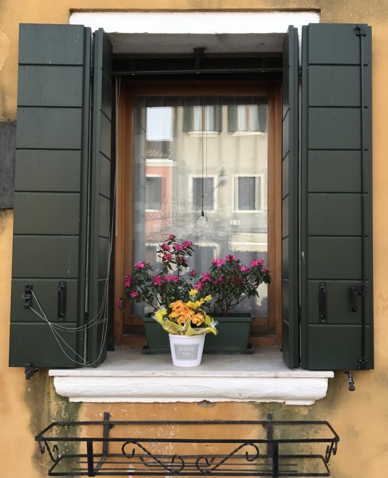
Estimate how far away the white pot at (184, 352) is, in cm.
332.2
